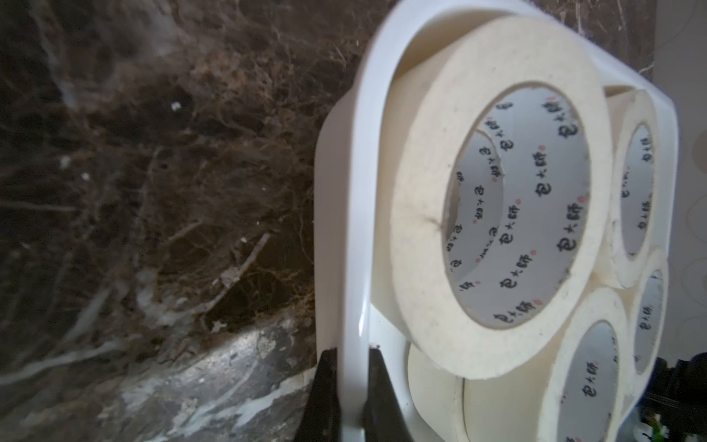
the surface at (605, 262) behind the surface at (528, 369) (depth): 2 centimetres
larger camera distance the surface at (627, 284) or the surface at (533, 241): The surface at (627, 284)
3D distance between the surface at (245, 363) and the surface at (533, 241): 15 centimetres
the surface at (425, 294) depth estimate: 8 centimetres
